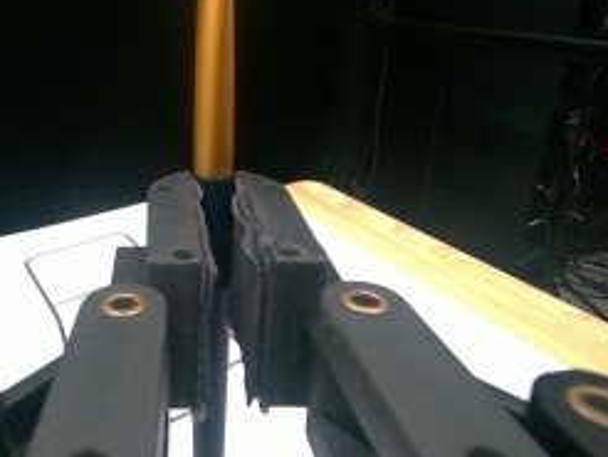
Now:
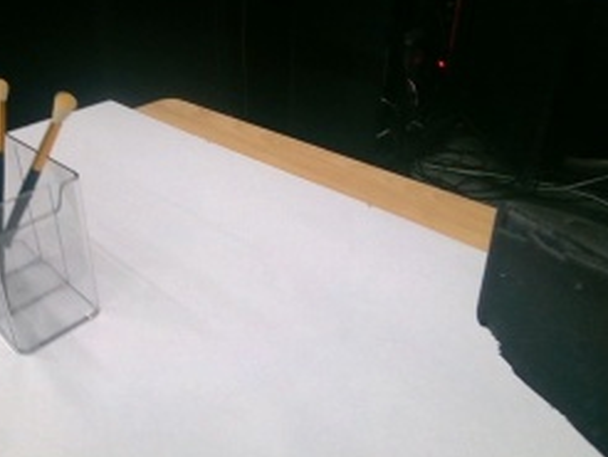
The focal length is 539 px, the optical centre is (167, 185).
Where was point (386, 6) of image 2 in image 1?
[556, 82]
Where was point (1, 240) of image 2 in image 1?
hidden
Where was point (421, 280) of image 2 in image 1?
out of view
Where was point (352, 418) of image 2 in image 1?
out of view
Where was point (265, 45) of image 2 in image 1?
[403, 113]
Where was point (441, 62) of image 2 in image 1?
out of view
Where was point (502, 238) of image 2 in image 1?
on the gripper
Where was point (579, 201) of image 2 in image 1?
out of view
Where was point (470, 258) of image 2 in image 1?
out of view
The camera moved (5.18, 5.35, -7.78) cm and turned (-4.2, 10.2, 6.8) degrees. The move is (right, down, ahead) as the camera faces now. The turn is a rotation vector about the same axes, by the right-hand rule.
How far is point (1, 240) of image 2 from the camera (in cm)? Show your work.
Match in image 1: hidden, so can't triangulate
Estimated depth ≈ 29.0 cm
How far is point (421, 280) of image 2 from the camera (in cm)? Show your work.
Match in image 1: out of view, so can't triangulate
Estimated depth ≈ 36.7 cm
